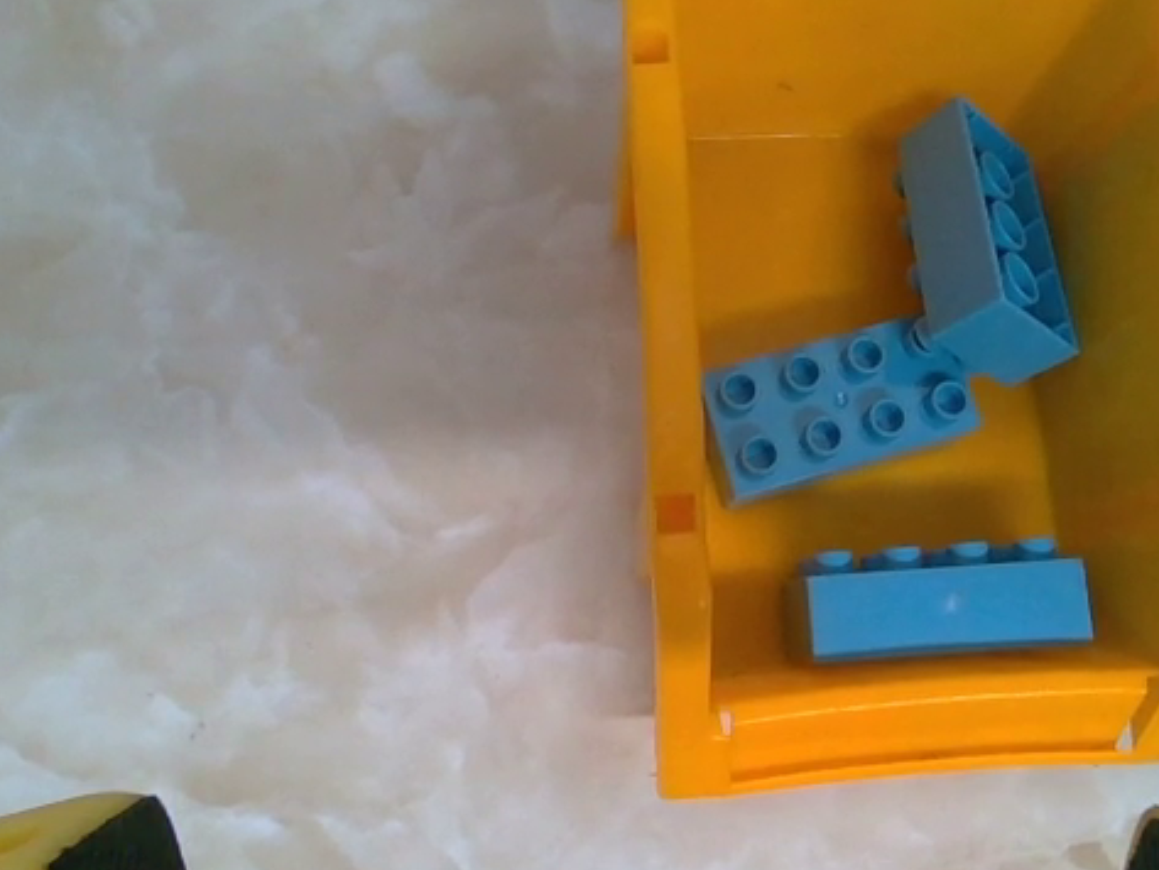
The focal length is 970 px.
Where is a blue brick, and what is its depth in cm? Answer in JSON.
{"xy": [996, 307], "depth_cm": 20.7}
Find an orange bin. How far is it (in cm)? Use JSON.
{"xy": [800, 30], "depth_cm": 21.7}
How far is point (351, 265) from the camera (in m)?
0.253
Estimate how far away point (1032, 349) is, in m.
0.221
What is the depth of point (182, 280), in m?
0.250
